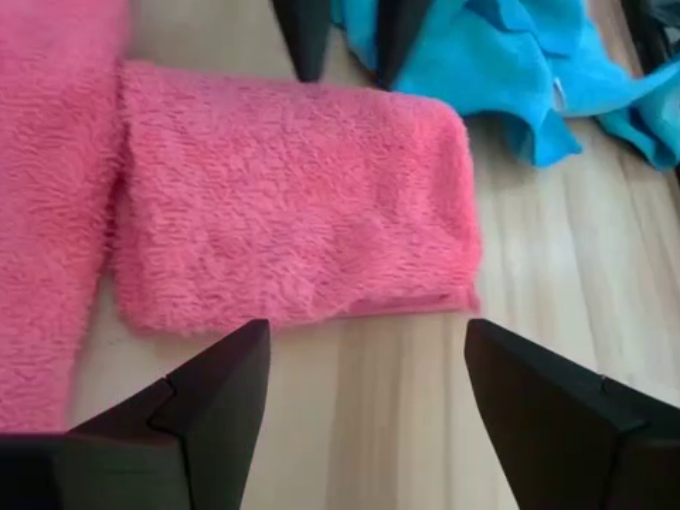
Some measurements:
For the surface at <104, 421> versus the surface at <357, 282>, the deeper object is the surface at <357, 282>.
Out of the surface at <437, 261> and the surface at <561, 326>, closest to the camera is the surface at <437, 261>.
Going straight from the surface at <357, 282> to the surface at <561, 326> covers 130 millimeters.
The surface at <194, 43> has a depth from the camera of 202 millimeters.
Checking the surface at <114, 346> against the surface at <343, 438>, the farther from the camera turns out to be the surface at <343, 438>.
The real-world distance between the surface at <114, 346> and the surface at <194, 43> is approximately 137 millimeters.
